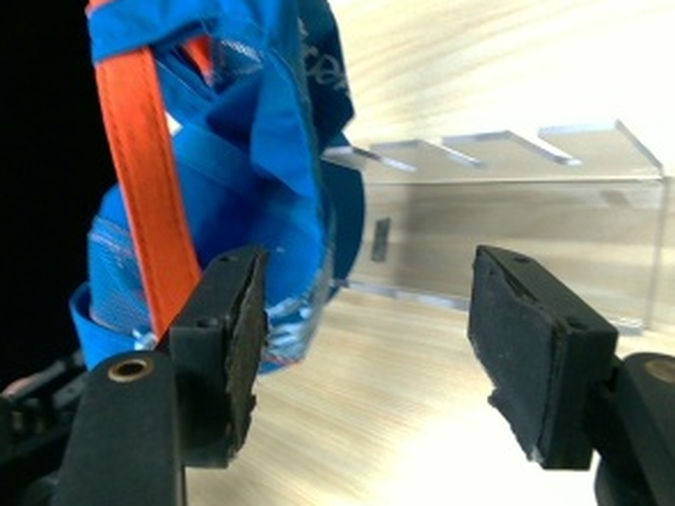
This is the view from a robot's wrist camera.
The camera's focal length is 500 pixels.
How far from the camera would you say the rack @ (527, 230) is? ~0.238 meters
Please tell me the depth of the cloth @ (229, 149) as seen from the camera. ~0.161 meters
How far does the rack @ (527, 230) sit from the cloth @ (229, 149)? ~0.149 meters
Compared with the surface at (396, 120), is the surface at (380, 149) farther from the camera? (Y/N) N
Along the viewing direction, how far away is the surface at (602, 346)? ~0.070 meters
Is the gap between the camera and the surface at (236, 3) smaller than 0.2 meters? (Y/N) Y
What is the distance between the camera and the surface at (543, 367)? ~0.075 meters
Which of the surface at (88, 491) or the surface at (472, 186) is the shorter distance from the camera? the surface at (88, 491)
